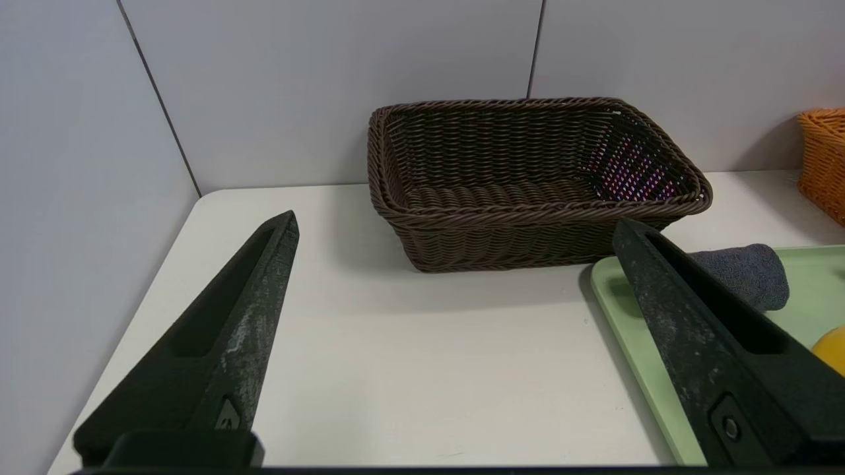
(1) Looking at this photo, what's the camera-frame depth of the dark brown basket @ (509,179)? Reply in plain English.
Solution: Around 519 millimetres.
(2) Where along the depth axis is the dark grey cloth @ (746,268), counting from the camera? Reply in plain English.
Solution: It's 361 millimetres away.
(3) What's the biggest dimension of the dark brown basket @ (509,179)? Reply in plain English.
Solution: Best guess, 294 millimetres.
